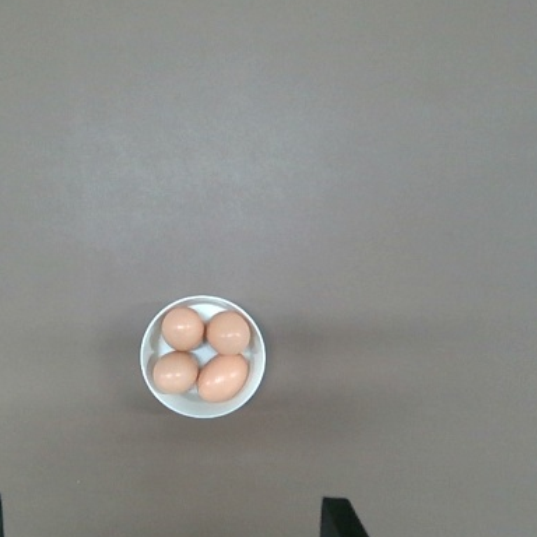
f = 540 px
How far do the arm's fingertips sit from the brown egg @ (x=221, y=378)? Answer in meters. Around 0.354 metres
Is the gap between the fingertips and the bowl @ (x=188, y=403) smaller than 0.7 metres? Write 1 for yes and 0 for no. 1
